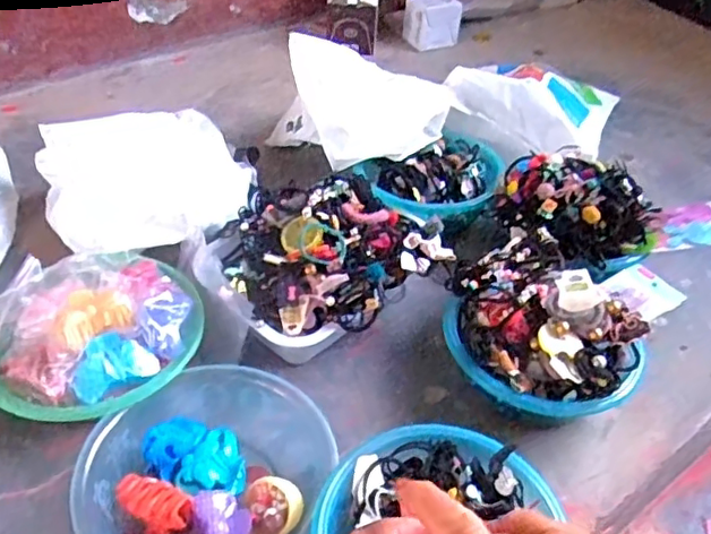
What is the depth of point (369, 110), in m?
0.961
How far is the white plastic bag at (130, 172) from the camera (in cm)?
93.1
